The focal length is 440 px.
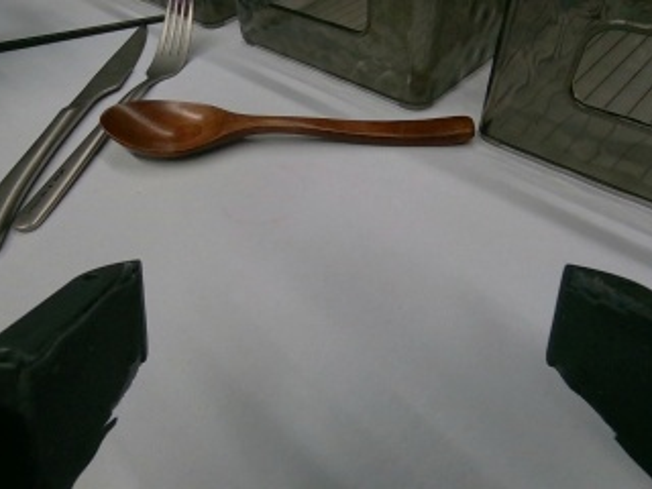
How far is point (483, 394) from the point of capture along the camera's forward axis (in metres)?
0.134

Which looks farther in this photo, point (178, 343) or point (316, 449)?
point (178, 343)

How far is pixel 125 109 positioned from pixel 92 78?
87 millimetres

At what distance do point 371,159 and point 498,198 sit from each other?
0.190 feet

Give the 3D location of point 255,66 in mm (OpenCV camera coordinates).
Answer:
(-44, -112, 275)

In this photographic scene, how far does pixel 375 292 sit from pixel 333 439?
5.3 cm

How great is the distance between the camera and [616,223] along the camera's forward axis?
174 millimetres

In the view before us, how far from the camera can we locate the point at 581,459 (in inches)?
4.77

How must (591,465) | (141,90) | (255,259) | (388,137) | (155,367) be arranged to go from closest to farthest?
(591,465)
(155,367)
(255,259)
(388,137)
(141,90)

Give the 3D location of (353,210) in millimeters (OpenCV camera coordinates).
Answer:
(11, -14, 187)

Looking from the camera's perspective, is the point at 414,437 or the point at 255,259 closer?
the point at 414,437

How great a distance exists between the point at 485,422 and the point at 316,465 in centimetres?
5.0

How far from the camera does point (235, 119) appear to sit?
216 millimetres

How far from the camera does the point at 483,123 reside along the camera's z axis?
0.209 meters

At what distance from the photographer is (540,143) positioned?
195mm

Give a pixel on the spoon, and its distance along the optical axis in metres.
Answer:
[278, 125], 0.214 metres

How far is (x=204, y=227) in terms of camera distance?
187mm

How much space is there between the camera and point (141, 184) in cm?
20.8
